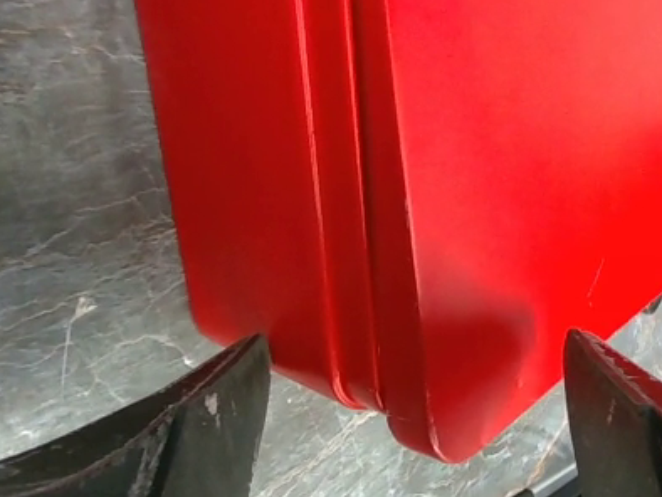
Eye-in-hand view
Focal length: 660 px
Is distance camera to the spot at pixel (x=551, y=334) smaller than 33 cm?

Yes

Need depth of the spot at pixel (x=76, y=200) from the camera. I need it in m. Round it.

I'd say 0.15 m.

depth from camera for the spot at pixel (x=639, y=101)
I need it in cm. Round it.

I'd say 17 cm.

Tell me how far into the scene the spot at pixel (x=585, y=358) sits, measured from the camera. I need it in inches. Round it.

5 in.

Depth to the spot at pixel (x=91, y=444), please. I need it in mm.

Estimated at 91 mm.

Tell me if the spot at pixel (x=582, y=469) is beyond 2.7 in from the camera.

Yes

